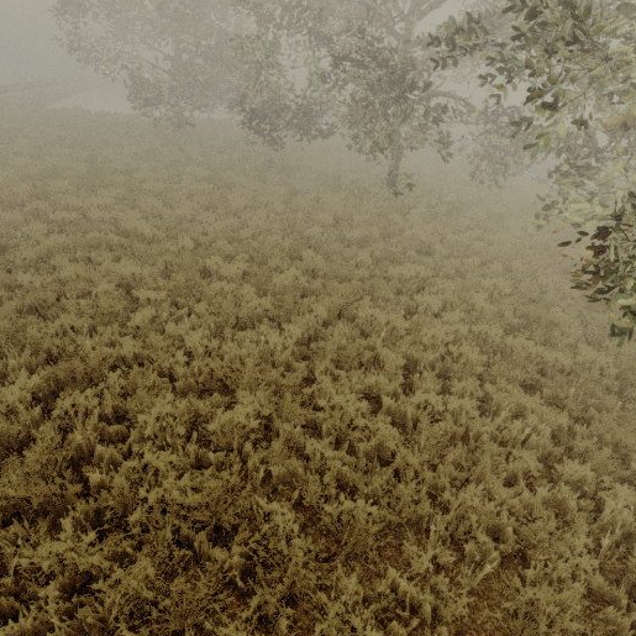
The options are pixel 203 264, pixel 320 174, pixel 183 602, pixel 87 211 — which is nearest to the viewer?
pixel 183 602

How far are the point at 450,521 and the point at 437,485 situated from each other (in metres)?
0.65

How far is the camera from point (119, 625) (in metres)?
3.45

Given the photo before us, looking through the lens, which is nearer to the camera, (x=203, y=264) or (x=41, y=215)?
(x=203, y=264)

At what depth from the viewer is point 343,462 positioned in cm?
511

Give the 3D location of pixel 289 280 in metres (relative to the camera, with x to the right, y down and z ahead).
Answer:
(-0.62, -0.85, 8.75)

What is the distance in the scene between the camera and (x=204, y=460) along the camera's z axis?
199 inches

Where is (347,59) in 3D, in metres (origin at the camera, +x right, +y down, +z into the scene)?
(0.87, -7.52, 11.00)

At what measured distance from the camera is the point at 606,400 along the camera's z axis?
6.30 metres

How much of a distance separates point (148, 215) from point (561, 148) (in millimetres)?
11227

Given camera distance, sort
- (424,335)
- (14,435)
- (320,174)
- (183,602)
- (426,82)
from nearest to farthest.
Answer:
(183,602)
(14,435)
(424,335)
(426,82)
(320,174)

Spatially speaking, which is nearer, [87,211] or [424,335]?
[424,335]

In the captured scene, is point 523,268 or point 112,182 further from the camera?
point 112,182

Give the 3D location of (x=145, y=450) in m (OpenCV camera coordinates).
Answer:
(-1.94, 1.47, 4.64)

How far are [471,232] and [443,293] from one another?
474cm

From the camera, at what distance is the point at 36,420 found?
5237mm

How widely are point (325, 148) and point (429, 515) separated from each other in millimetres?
23520

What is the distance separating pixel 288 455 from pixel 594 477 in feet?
12.8

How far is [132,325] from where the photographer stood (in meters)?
6.91

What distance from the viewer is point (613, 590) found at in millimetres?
4063

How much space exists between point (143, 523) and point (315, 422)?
2357 millimetres

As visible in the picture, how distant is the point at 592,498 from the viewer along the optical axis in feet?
16.8
